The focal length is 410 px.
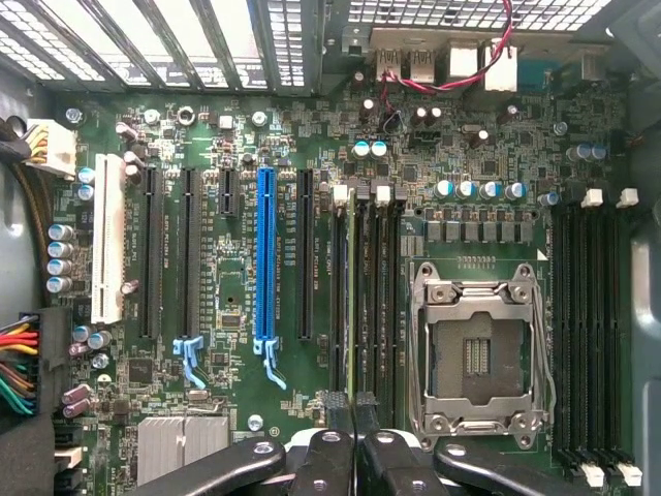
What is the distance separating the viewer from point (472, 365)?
0.223 metres

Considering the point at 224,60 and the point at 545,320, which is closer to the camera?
the point at 224,60

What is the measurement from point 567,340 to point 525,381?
0.109ft

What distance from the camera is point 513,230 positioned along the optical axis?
0.733ft

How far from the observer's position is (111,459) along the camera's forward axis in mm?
214

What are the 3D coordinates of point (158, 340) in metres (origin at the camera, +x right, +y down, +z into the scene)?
(-0.092, 0.047, 0.218)

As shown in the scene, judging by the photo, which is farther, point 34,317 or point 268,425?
point 268,425

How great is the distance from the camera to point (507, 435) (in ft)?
0.737

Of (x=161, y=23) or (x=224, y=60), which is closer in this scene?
(x=161, y=23)

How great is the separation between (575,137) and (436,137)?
86 millimetres

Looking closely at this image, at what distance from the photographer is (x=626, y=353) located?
22.9 centimetres

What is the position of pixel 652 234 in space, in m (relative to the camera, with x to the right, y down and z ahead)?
(0.178, -0.010, 0.222)

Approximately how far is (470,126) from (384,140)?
0.049 m

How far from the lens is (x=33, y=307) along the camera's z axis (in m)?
0.211

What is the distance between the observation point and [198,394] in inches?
8.48

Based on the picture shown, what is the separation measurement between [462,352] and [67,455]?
21.3cm

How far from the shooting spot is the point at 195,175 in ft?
0.692
